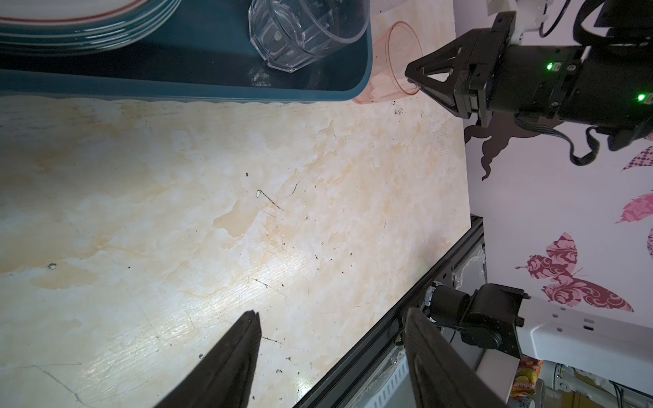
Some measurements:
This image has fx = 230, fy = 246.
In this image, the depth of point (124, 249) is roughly 16.9 cm.
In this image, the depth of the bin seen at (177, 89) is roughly 12.5 cm.
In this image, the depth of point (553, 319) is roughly 30.0 cm.
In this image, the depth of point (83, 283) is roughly 15.6 cm.
